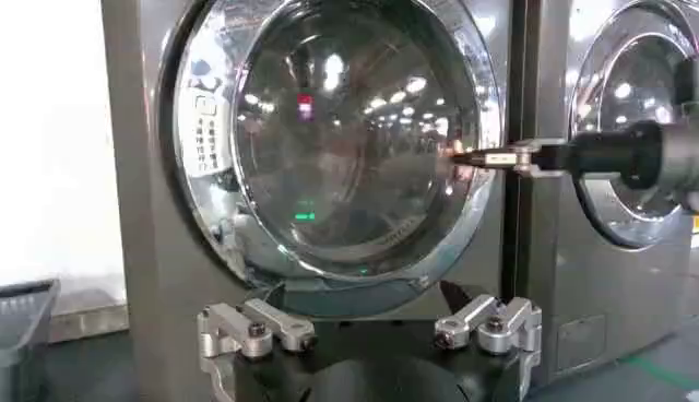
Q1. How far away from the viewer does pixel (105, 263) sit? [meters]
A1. 1.094

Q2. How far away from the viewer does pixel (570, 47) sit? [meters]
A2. 0.708

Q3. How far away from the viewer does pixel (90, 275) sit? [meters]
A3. 1.085

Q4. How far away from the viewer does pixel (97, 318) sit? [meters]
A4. 1.105

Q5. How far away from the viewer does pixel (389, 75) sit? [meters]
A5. 0.588

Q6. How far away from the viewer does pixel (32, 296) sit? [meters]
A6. 0.872

